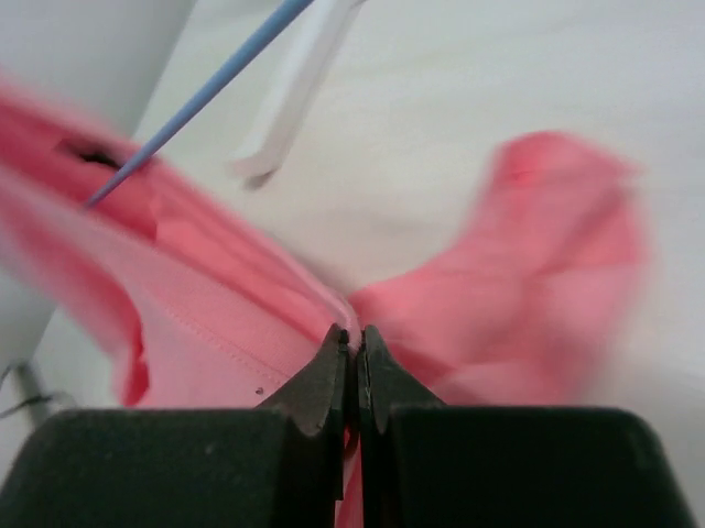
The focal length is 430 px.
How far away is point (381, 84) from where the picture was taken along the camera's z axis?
0.929 ft

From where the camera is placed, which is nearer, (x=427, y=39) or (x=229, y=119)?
(x=427, y=39)

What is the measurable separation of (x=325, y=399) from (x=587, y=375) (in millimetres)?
114

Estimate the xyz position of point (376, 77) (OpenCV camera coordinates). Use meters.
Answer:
(0.012, -0.127, 0.289)

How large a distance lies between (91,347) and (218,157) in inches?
9.69

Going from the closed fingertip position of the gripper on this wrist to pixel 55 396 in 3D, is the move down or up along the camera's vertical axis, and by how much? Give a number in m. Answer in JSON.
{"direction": "down", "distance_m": 0.120}

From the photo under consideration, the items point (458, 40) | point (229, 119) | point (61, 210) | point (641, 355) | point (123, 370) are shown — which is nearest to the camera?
point (641, 355)

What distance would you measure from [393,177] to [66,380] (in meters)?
0.444

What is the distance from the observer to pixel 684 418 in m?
0.133

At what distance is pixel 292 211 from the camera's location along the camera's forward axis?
0.984 feet

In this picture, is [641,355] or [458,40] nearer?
[641,355]

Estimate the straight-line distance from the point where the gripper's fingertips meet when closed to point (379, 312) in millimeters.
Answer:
65

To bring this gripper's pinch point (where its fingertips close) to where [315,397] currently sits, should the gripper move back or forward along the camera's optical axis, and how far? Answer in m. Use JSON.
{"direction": "back", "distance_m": 0.064}

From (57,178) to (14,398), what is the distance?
1.680ft

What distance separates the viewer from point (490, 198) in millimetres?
198

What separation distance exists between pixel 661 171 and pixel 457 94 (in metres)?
0.114

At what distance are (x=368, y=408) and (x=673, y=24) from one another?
203 millimetres

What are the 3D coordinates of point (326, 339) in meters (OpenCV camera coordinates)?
(-0.009, 0.021, 0.127)

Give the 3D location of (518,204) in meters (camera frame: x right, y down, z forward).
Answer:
(0.070, -0.027, 0.187)

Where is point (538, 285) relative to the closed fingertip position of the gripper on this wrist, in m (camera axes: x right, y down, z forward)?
(0.072, -0.016, 0.020)

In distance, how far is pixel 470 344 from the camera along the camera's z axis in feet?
0.574

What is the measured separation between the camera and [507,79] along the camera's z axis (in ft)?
0.720

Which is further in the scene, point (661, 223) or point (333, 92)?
point (333, 92)

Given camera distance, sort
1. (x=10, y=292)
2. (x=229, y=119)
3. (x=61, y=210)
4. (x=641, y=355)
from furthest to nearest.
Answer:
1. (x=10, y=292)
2. (x=229, y=119)
3. (x=61, y=210)
4. (x=641, y=355)

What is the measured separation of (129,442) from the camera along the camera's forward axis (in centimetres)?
3.3

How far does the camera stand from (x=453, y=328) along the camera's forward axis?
0.182 meters

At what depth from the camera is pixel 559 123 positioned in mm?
193
